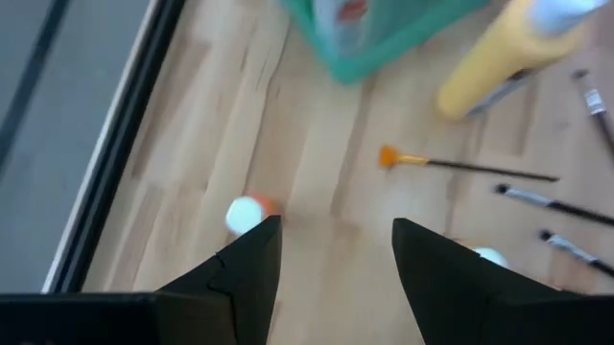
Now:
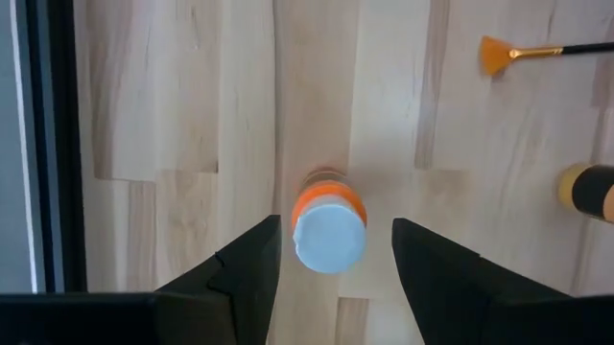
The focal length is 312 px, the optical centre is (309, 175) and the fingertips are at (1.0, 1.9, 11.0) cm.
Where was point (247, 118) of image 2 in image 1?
[233, 158]
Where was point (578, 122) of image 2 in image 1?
[437, 207]
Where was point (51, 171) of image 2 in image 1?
[108, 163]
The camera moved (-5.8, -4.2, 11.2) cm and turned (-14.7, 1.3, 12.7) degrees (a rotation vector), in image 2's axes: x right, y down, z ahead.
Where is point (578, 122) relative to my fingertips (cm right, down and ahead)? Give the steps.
In image 1: (437, 207)
Lens distortion: small
Corrected for the turn = (437, 207) rotated by (14.7, -1.3, -12.7) degrees = (426, 99)
Parallax in x = 426 - 578 = -152 px
Pixels from centre = 426 - 309 = 117 px
Depth = (focal length * move right - pixels from centre * move ahead) / parallax = (312 * (-5.8) - 117 * 11.2) / (-152) = (-1809.6 - 1310.4) / (-152) = -3120 / (-152) = 20.5 cm
Right of the camera: about 18.0 cm
Down from the camera: about -3.6 cm
From the fingertips = (right, down, depth) - fingertips = (18.0, -3.6, 20.5) - (1.0, 1.9, 11.0) = (17.0, -5.5, 9.5) cm
Between the fingers? no
